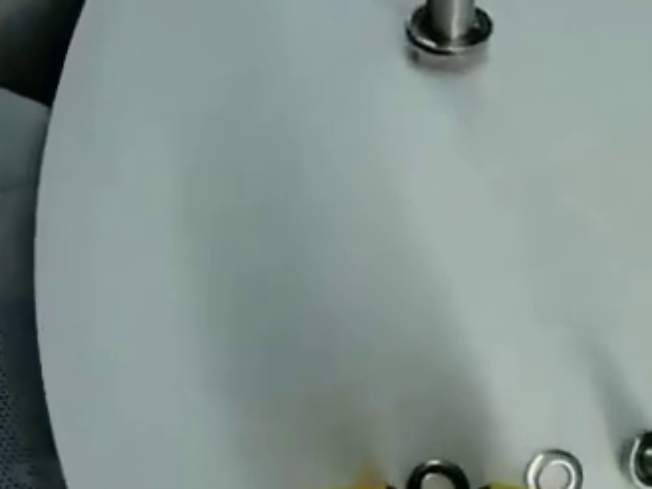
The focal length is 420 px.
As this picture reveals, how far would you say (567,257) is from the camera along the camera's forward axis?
0.127 metres

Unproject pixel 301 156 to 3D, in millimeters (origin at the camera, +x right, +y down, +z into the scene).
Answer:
(-11, -35, 166)

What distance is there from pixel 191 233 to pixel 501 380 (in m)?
0.128

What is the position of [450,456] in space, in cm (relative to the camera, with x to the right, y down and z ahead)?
(3.6, 6.5, 11.3)

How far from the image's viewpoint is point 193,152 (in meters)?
0.181

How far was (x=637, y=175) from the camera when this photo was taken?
0.132 metres

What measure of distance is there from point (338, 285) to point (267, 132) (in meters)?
0.076

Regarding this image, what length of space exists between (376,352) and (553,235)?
7.4 cm

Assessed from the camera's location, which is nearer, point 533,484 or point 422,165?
point 533,484

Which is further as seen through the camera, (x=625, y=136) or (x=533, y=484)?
(x=625, y=136)

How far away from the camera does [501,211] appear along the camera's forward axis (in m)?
0.139

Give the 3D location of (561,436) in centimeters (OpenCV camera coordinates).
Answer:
(7.2, 5.9, 10.6)

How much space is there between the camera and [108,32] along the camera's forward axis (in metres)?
0.258

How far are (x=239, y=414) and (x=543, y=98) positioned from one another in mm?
171

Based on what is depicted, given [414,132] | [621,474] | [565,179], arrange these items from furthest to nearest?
[414,132] > [565,179] > [621,474]

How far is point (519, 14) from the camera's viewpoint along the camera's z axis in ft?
0.578

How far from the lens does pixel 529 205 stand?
13.7 cm

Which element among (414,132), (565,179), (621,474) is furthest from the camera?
(414,132)

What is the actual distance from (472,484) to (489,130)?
0.424ft

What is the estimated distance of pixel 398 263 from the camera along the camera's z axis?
140mm

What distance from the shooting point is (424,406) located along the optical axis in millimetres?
121

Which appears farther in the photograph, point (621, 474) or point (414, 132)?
point (414, 132)

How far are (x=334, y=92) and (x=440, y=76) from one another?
0.149ft
